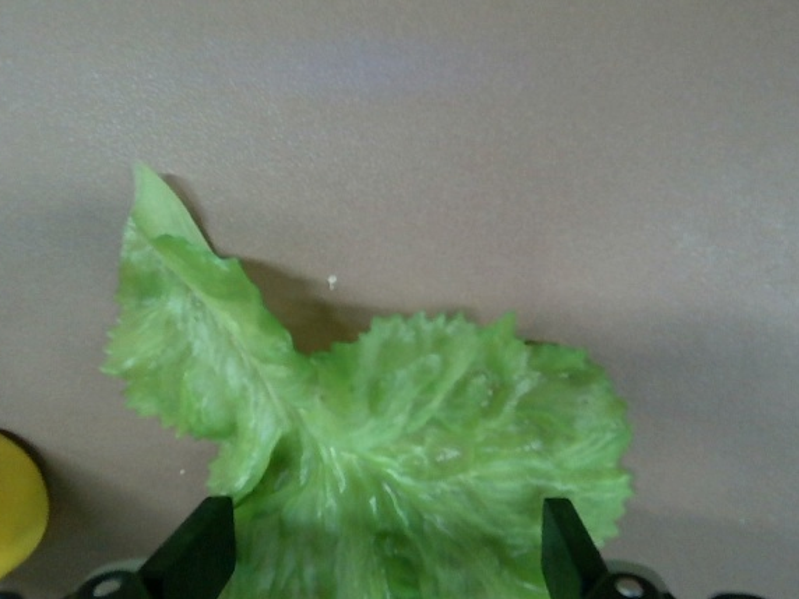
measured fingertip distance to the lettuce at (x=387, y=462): 0.026 m
